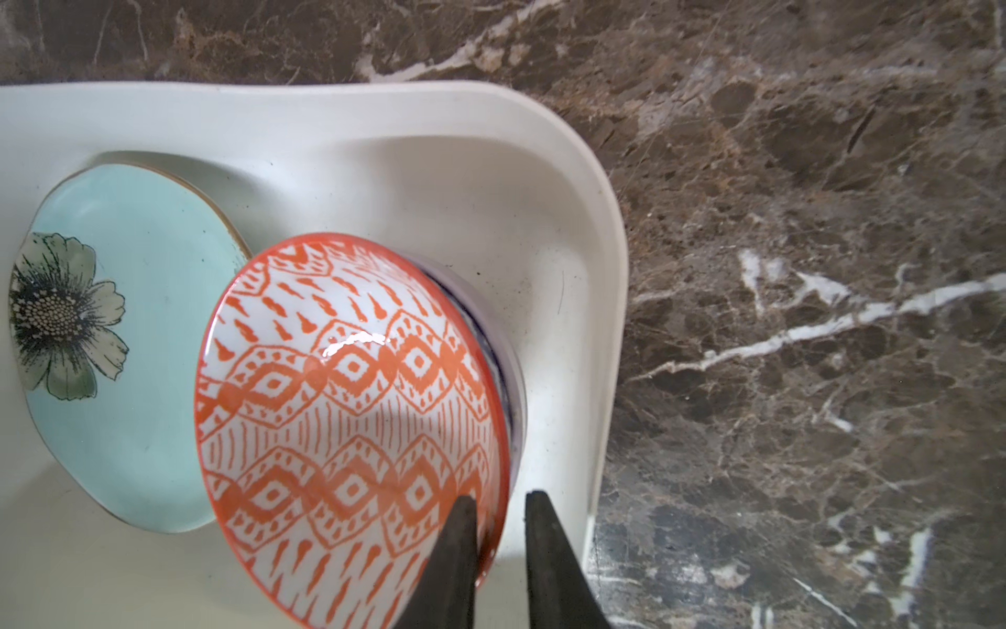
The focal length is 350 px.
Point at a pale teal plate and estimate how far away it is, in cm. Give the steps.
Pixel: (131, 258)
Edges: (97, 501), (144, 168)
Size in pixels = √((144 − 97)² + (501 − 168)²) = 336 px
True size ≈ 19.4 cm
Depth = focal length × true size ÷ size in pixels = 350 × 19.4 ÷ 336 = 20.2 cm
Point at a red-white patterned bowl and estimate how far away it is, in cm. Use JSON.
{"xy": [351, 422], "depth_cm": 14.5}
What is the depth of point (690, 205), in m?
0.156
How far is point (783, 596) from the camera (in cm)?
16.3
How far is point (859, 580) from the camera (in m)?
0.156
